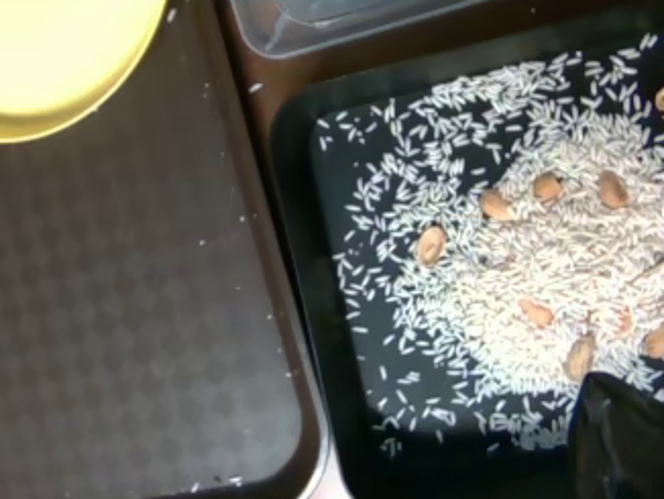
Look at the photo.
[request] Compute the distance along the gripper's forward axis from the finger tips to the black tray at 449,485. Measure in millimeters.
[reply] 140 mm
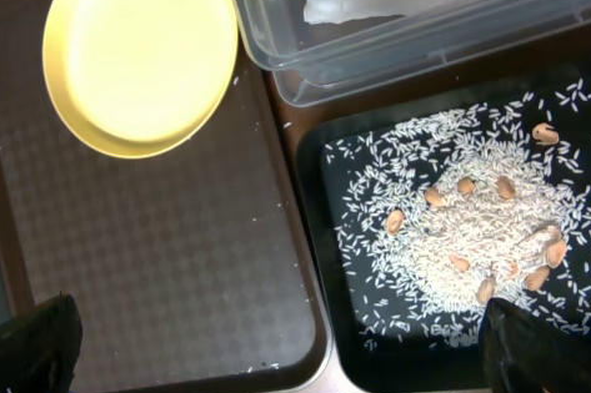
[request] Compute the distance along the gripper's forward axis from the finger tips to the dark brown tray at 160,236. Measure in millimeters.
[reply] 229 mm
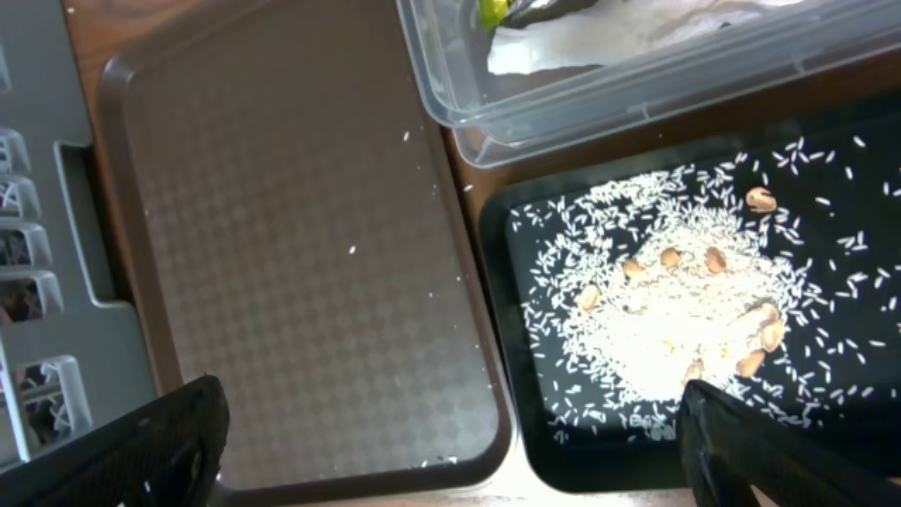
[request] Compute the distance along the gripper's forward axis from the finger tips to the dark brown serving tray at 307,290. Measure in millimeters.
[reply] 240 mm
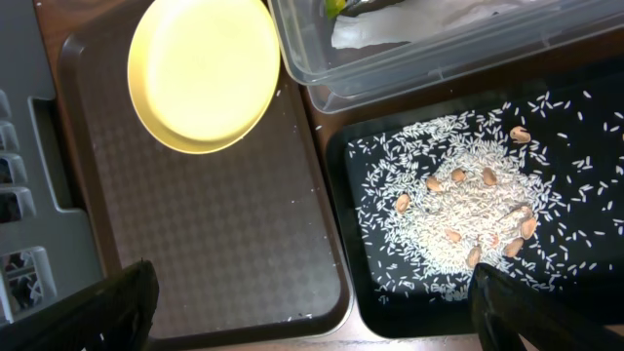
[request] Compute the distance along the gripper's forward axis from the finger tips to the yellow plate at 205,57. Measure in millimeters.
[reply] 298 mm
